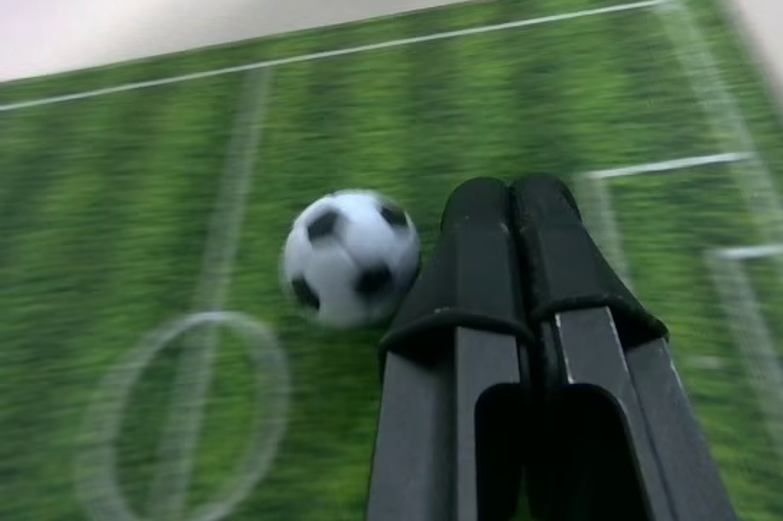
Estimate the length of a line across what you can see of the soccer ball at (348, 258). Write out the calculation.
True size ≈ 2.4 cm
Edge pixels: (311, 320), (385, 199)
Apparent size = √((385 − 311)² + (320 − 199)²) = 142 px
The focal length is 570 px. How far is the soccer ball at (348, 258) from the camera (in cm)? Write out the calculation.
Distance = focal length × true size / apparent size = 570 × 2.4 / 142 = 9.6 cm
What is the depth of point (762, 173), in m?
0.105
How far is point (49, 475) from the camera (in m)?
0.096
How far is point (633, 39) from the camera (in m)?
0.132
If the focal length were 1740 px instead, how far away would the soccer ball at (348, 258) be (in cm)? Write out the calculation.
Distance = focal length × true size / apparent size = 1740 × 2.4 / 142 = 29.4 cm
